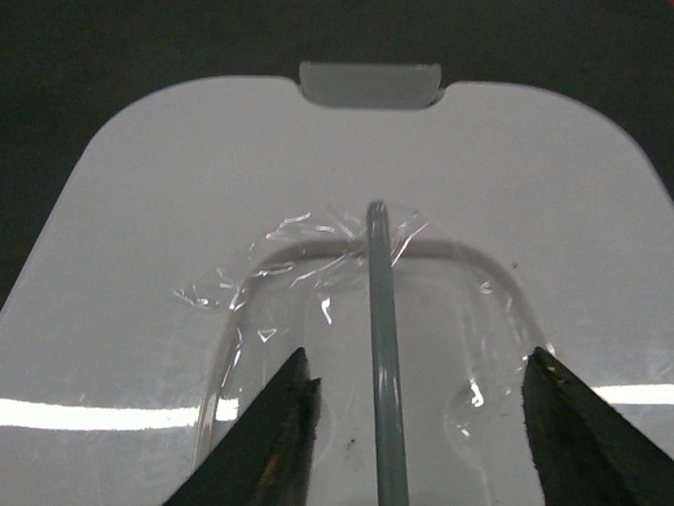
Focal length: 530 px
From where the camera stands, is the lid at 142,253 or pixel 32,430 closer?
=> pixel 32,430
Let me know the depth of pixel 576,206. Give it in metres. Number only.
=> 0.183
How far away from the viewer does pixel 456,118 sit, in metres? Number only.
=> 0.216
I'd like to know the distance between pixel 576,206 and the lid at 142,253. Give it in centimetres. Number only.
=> 14.9
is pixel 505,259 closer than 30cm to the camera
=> Yes.
